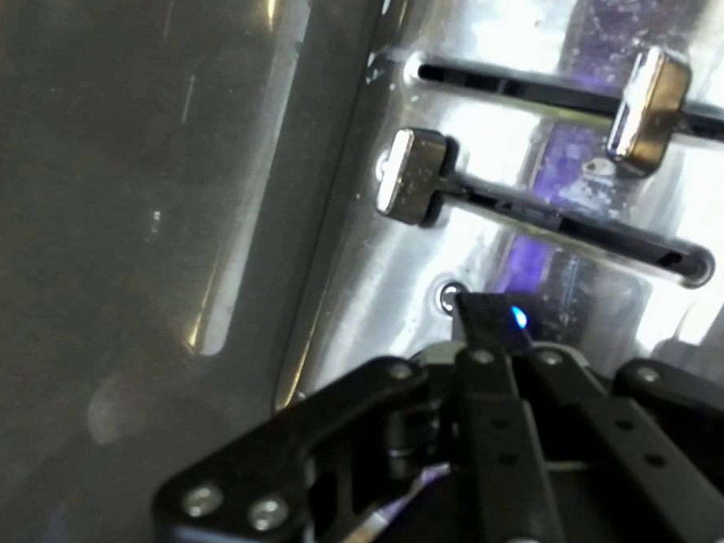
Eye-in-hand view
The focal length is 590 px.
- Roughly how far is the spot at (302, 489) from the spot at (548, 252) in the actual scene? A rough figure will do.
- 10 centimetres
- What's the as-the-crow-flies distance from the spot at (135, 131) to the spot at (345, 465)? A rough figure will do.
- 15 centimetres
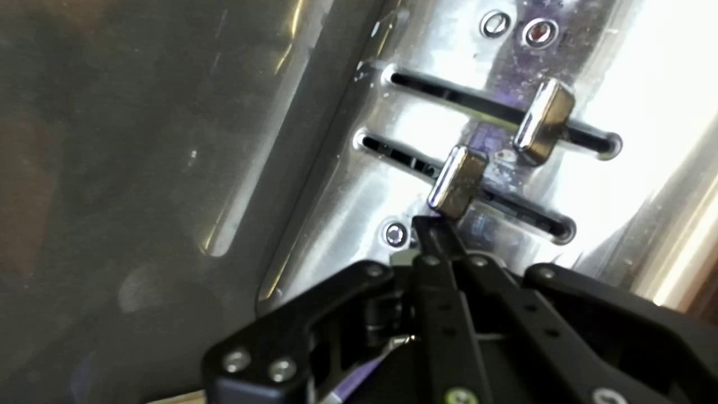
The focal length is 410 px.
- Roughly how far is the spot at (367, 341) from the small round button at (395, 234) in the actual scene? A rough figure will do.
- 7 centimetres
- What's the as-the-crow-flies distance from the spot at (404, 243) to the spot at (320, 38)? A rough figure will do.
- 13 centimetres
